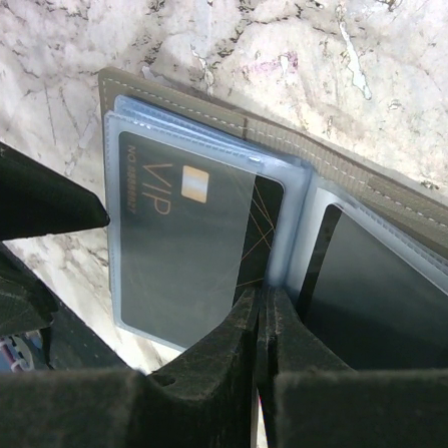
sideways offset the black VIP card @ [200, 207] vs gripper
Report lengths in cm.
Left 2.0cm
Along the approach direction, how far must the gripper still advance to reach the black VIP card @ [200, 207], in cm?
1.7cm
